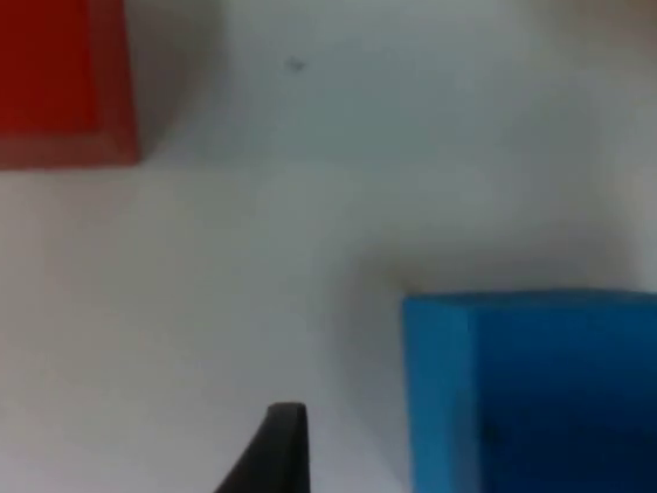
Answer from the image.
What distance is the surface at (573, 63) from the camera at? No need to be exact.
Its depth is about 17 cm.
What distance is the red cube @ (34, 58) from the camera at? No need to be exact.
Its depth is about 11 cm.
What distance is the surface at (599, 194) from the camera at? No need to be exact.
Its depth is about 17 cm.
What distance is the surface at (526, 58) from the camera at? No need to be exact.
Its depth is about 17 cm.
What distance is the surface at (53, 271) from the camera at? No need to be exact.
Its depth is about 15 cm.
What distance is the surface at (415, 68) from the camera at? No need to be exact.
Its depth is about 17 cm.
